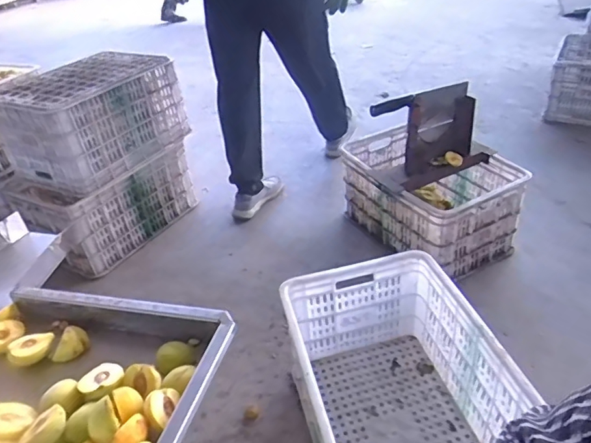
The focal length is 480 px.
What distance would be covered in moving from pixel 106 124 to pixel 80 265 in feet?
1.41

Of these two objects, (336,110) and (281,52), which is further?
(336,110)

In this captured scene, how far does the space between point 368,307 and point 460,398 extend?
0.28 metres

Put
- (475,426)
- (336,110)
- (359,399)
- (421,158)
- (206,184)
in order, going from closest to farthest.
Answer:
1. (475,426)
2. (359,399)
3. (421,158)
4. (336,110)
5. (206,184)

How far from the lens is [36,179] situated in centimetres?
149.3

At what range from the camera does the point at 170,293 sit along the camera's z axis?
1.42 m

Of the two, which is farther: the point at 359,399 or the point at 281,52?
the point at 281,52

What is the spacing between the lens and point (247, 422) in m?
1.05

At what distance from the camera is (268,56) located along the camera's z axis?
239.2 centimetres

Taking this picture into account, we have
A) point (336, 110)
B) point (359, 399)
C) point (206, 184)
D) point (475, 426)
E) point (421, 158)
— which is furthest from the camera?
point (206, 184)

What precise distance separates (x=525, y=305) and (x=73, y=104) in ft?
4.43

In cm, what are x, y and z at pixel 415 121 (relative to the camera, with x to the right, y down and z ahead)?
(32.0, -26.5, 126.1)

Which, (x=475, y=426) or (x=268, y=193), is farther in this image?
(x=268, y=193)

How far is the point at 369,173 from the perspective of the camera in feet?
4.40

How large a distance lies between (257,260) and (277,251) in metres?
0.08

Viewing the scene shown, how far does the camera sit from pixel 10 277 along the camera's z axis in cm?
106.6

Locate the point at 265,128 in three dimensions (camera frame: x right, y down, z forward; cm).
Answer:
(-13.5, -42.3, 220.0)

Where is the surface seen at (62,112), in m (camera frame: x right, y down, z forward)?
(-0.619, -0.291, 1.309)

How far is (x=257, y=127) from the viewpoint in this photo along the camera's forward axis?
5.425 ft

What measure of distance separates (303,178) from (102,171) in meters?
0.70

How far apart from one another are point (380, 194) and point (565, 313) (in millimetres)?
598

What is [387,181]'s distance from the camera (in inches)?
51.65

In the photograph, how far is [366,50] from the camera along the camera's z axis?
96.30 inches
